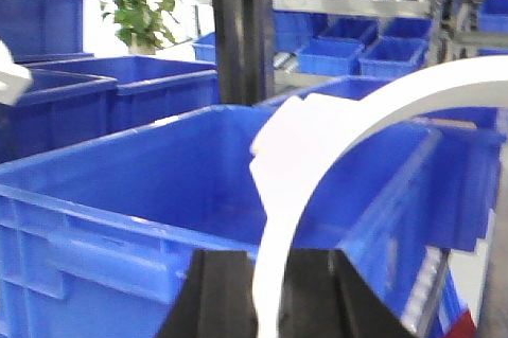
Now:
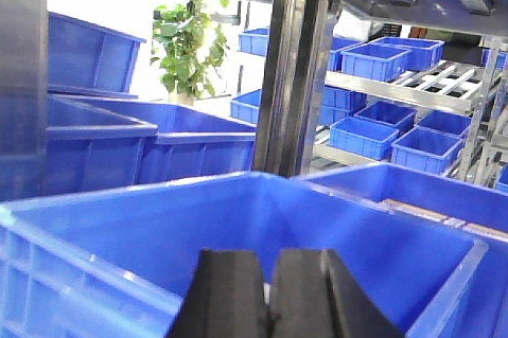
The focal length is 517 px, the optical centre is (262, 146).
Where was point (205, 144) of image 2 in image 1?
[167, 89]
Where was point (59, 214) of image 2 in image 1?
[35, 174]
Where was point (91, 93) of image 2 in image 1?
[45, 59]
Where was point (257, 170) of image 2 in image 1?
[221, 104]
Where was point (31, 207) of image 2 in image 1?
[5, 170]
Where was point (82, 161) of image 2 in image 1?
[48, 124]
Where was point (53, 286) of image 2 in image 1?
[41, 234]
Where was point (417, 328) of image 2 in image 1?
[371, 211]
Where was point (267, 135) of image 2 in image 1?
[228, 70]
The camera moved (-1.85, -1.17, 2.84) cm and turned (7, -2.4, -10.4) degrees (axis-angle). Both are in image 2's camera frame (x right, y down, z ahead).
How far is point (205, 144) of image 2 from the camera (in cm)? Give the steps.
In image 1: (167, 89)
Lens distortion: small
With the camera's turn undone = (167, 89) rotated by (-7, 2.4, 10.4) degrees = (196, 138)
Disparity in x = 196 − 205 = -9 px, too small to triangulate
Depth ≈ 98.8 cm
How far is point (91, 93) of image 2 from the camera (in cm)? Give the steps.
In image 1: (45, 59)
Lens distortion: small
With the camera's turn undone = (45, 59) rotated by (-7, 2.4, 10.4) degrees = (86, 89)
Disparity in x = 86 − 91 = -5 px, too small to triangulate
Depth ≈ 129.5 cm
